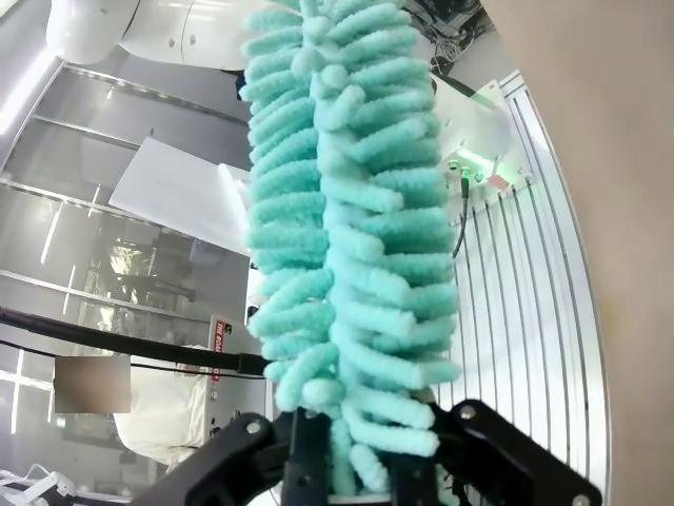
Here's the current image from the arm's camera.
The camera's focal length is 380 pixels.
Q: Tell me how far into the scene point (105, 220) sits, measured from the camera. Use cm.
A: 221.5
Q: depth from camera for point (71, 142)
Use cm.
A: 217.3
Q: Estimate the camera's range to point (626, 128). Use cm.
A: 29.1
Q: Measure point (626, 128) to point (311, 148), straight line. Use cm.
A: 36.8
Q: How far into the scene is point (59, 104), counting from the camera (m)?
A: 2.165
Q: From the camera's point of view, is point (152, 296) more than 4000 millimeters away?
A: no
